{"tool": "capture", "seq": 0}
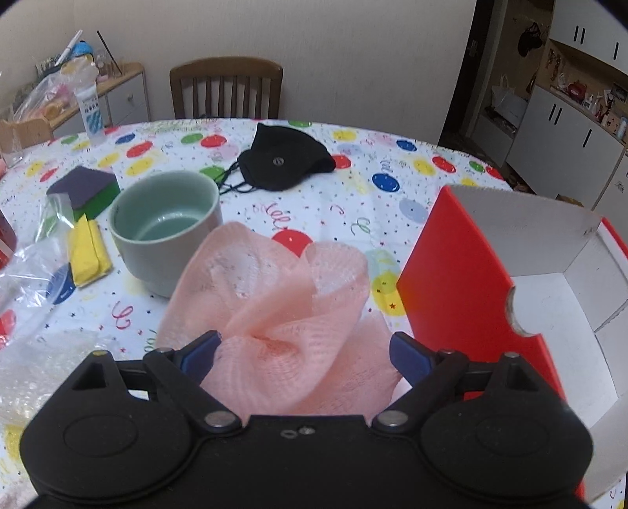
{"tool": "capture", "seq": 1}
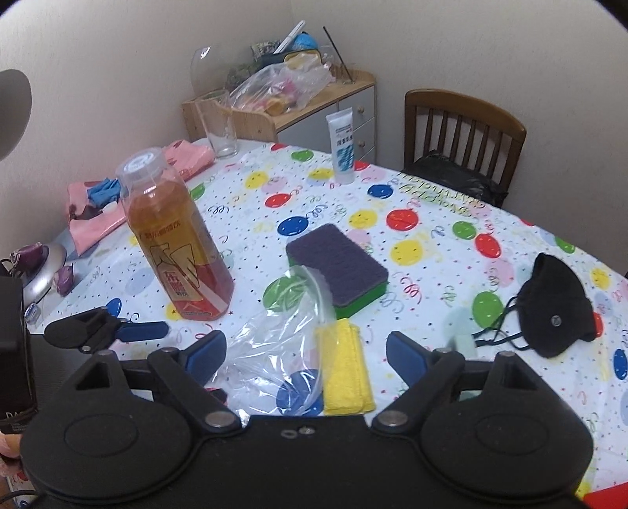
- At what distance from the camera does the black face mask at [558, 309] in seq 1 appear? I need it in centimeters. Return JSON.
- {"answer_cm": 23.5}
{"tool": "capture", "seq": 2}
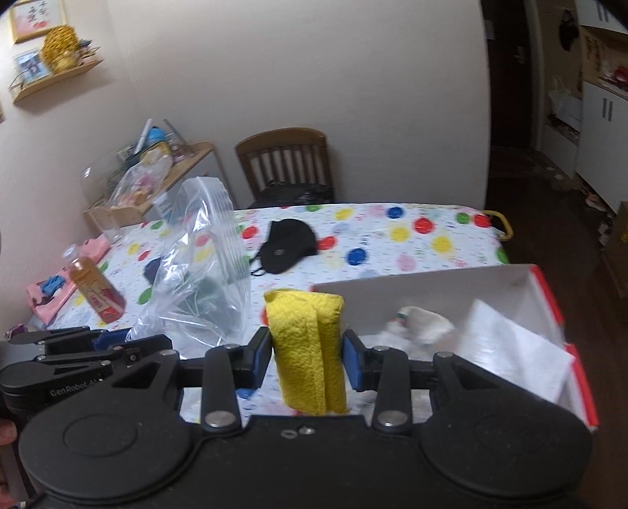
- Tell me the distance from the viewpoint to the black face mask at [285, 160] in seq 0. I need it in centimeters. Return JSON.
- {"answer_cm": 33.8}
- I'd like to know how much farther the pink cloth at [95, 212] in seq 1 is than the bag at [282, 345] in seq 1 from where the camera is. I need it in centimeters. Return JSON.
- {"answer_cm": 24.0}
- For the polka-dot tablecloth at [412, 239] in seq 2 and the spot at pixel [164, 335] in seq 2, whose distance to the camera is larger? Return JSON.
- {"answer": "polka-dot tablecloth at [412, 239] in seq 2"}
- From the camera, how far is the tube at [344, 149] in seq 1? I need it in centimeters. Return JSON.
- {"answer_cm": 41.5}
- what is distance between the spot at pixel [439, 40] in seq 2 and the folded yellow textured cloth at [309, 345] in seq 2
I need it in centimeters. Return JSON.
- {"answer_cm": 122.9}
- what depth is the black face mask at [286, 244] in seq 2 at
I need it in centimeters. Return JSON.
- {"answer_cm": 54.6}
